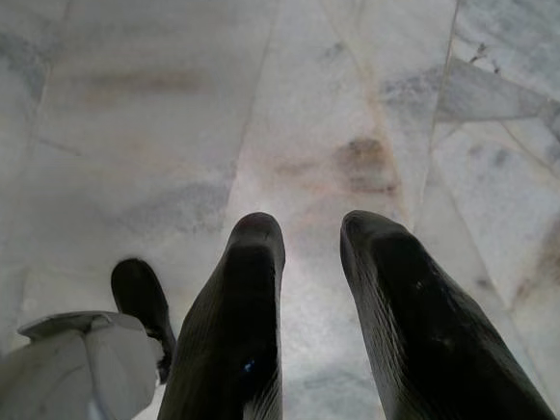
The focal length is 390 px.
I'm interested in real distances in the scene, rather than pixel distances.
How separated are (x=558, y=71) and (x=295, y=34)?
51.2 cm

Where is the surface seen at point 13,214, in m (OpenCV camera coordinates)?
(-0.425, 0.007, 0.609)

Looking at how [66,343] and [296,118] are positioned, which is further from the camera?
[296,118]

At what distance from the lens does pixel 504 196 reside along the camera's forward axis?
722 millimetres

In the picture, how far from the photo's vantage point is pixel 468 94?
0.719 meters

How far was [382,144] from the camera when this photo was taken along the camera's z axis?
2.265 ft

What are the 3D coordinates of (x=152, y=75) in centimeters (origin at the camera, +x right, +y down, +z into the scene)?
(-21.6, -22.7, 64.5)

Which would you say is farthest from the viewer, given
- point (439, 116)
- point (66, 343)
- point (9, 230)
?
point (439, 116)

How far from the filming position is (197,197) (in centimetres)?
64.5

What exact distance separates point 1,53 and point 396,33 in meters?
0.679

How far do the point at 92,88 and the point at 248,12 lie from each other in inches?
11.76

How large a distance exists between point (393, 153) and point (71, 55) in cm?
57.4

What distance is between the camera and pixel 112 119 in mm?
634

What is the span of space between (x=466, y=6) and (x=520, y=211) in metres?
0.397

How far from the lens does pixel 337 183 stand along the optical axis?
2.222 ft

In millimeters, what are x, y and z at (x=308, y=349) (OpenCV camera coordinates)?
(48, 232, 660)

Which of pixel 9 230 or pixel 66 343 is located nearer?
pixel 66 343

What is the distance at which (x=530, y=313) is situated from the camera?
724 millimetres

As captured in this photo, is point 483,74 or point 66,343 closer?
point 66,343

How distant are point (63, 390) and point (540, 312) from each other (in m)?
0.785

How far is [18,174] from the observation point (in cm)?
61.3

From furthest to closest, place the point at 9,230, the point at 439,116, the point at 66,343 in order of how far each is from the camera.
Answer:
the point at 439,116, the point at 9,230, the point at 66,343

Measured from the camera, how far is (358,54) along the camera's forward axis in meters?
0.693
